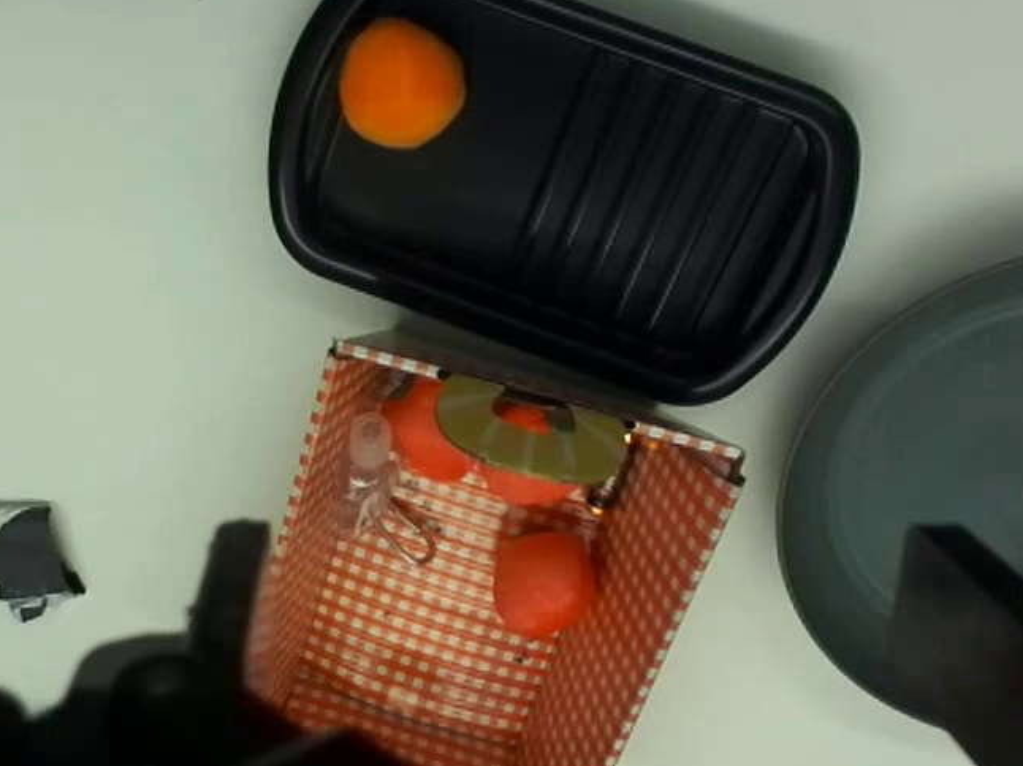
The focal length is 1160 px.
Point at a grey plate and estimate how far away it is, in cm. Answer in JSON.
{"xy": [922, 426], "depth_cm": 55.3}
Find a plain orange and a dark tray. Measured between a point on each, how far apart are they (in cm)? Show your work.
Plain orange: at (401, 83), depth ≈ 50.0 cm
Dark tray: at (651, 203), depth ≈ 53.5 cm
Offset in the image plane ≈ 12.5 cm
Depth offset = 53.5 − 50.0 = 3.5 cm
Distance = √(offset in the image plane² + depth offset²) = √(12.5² + 3.5²) = 13.0 cm
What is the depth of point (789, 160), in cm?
51.8
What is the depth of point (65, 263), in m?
0.600
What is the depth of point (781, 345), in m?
0.532
